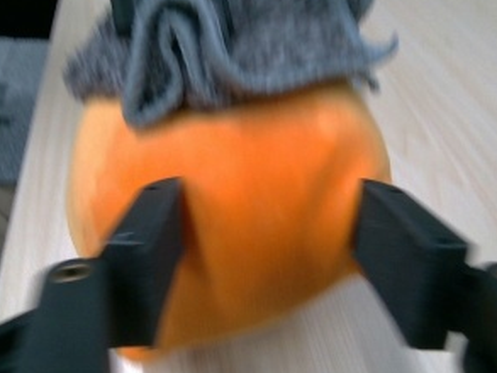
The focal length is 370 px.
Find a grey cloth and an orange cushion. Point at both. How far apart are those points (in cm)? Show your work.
Grey cloth: pixel (295, 46), depth: about 9.8 cm
Orange cushion: pixel (270, 158), depth: about 9.2 cm
Offset in the image plane: about 3.1 cm
Depth offset = 9.8 - 9.2 = 0.6 cm
Distance = sqrt(offset in the image plane^2 + depth offset^2) = sqrt(3.1^2 + 0.6^2) = 3.2 cm
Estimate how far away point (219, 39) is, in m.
0.085
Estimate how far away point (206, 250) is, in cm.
9.3
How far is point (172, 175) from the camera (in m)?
0.092
